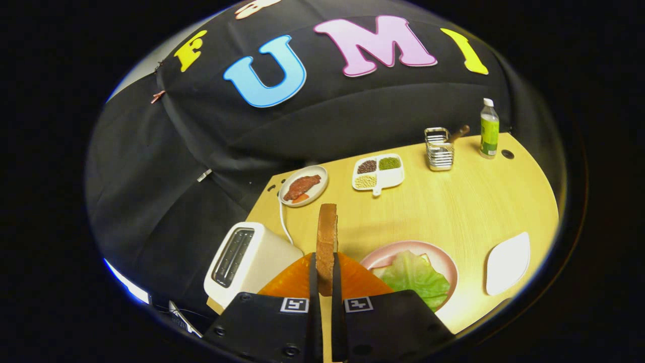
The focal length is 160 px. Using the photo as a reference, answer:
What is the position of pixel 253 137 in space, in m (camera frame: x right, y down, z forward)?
(-0.345, -0.271, 0.689)

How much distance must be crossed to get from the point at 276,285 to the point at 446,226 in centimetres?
34.3

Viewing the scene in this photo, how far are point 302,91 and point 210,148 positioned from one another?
638 mm

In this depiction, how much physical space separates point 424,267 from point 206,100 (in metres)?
1.036

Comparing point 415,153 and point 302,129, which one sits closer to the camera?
point 415,153

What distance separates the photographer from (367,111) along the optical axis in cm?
53.0

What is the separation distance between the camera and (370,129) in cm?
58.7

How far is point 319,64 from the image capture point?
1.341 ft

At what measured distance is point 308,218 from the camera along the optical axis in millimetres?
495

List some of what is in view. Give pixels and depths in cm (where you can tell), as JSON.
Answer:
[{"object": "white toaster", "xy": [246, 259], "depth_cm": 21.1}, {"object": "green bottle", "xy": [488, 128]}, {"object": "wire holder", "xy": [438, 149]}, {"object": "leafy greens", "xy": [415, 277], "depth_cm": 20.0}, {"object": "white tray", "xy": [508, 262]}, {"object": "pink plate", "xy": [446, 262], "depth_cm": 20.7}]

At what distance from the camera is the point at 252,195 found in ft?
3.174

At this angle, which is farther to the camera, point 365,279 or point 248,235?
point 248,235

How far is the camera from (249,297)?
0.194 ft

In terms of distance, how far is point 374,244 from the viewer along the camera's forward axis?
328mm

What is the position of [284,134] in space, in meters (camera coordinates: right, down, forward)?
(-0.182, -0.265, 0.660)

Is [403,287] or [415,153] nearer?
[403,287]

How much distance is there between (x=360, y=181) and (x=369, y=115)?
0.292 meters

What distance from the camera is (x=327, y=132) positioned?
0.628 meters
